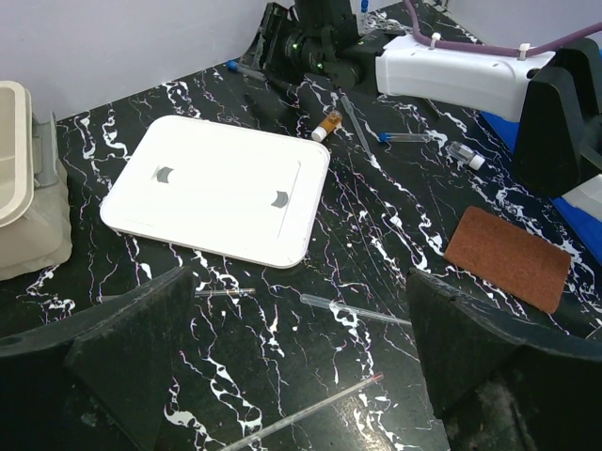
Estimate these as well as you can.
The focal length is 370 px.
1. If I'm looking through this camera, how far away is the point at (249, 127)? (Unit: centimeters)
Roughly 61.3 centimeters from the viewpoint.
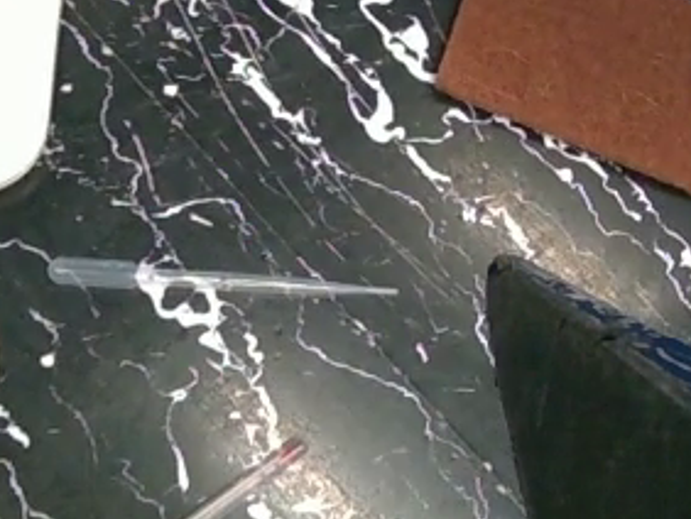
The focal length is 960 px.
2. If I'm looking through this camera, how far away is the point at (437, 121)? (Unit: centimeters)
Roughly 46.7 centimeters from the viewpoint.
